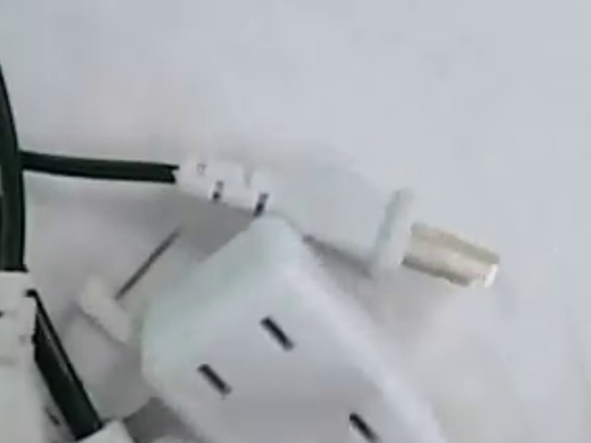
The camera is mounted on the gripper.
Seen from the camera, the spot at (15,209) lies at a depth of 14 cm.
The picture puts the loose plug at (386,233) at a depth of 14 cm.
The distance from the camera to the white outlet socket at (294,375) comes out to 14 cm.
